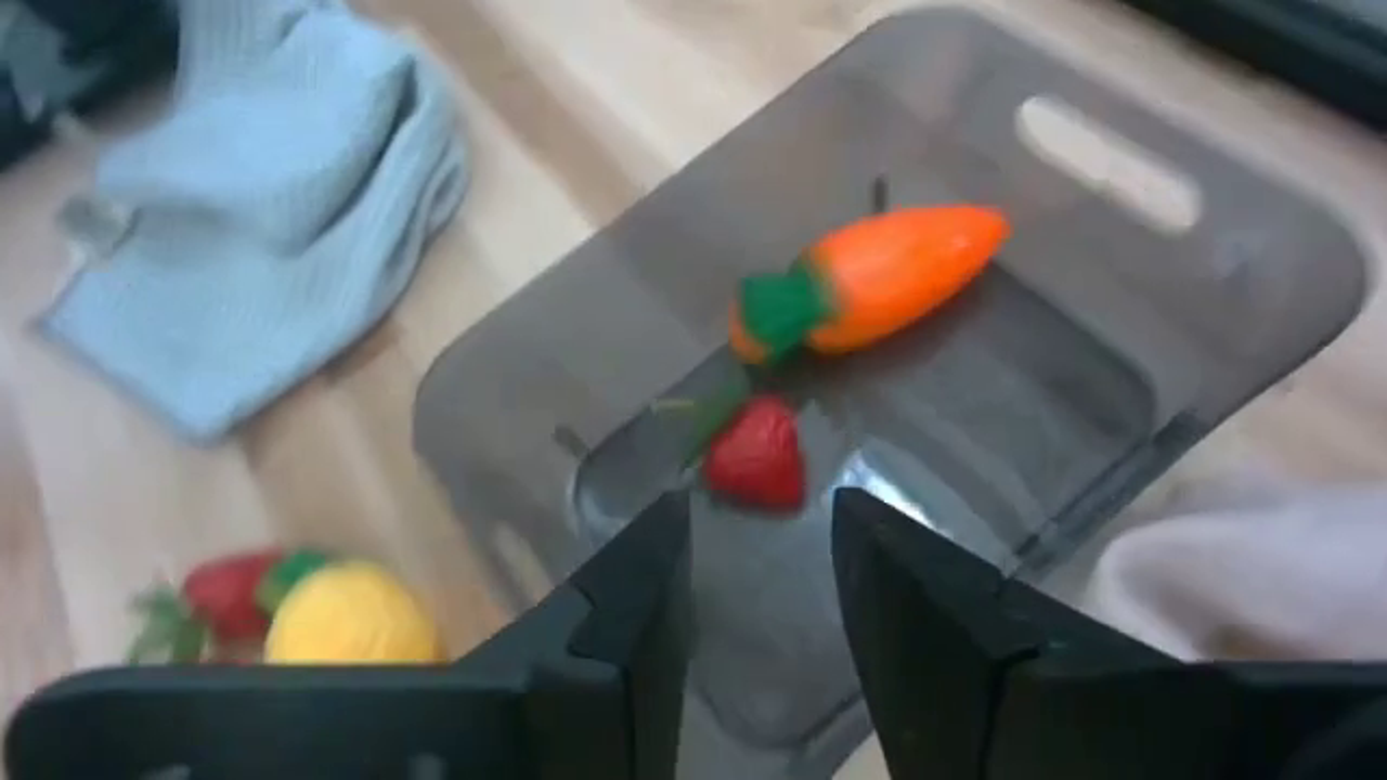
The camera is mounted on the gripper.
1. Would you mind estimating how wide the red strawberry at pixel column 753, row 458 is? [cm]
3.0 centimetres
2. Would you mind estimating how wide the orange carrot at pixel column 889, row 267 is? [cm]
3.7 centimetres
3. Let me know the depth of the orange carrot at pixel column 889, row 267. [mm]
221 millimetres
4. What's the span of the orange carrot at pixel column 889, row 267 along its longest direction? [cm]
9.7 centimetres
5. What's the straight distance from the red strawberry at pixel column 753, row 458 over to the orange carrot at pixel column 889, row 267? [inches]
2.9 inches
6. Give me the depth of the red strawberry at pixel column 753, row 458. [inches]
8.6 inches
